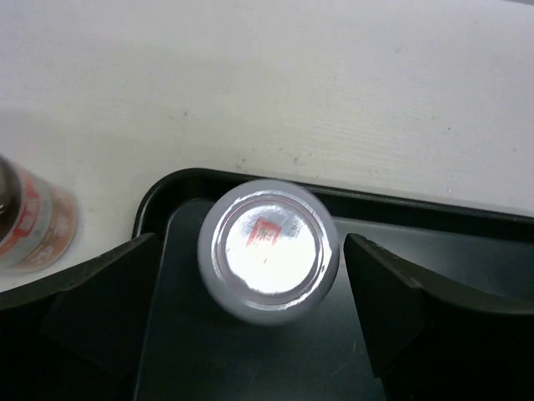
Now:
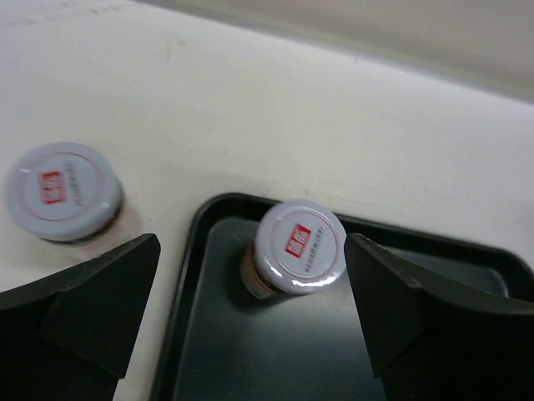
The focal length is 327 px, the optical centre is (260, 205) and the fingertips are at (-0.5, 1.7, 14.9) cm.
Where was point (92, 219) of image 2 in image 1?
out of view
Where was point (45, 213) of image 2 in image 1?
out of view
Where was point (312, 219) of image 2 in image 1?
[281, 209]
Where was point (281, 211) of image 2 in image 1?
[237, 200]
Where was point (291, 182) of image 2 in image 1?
[275, 148]
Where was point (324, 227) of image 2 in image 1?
[299, 220]
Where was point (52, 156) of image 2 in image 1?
out of view
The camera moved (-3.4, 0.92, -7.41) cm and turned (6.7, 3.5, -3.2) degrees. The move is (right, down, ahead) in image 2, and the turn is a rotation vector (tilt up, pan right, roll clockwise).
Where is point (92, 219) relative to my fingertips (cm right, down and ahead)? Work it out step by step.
Same point in image 1: out of view, so can't triangulate
Estimated depth: about 19.3 cm
Right of the camera: about -10.1 cm
Down from the camera: about 0.8 cm
From the fingertips = (right, down, depth) - fingertips = (-10.1, 0.8, 19.3) - (-0.5, 1.7, 14.9) = (-9.6, -0.9, 4.4) cm
Is that point where the fingertips would close? no
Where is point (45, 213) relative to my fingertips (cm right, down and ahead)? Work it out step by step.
Same point in image 1: out of view, so can't triangulate
Estimated depth: about 18.7 cm
Right of the camera: about -12.5 cm
Down from the camera: about 0.5 cm
From the fingertips = (right, down, depth) - fingertips = (-12.5, 0.5, 18.7) - (-0.5, 1.7, 14.9) = (-12.0, -1.2, 3.8) cm
Is that point where the fingertips would close? no
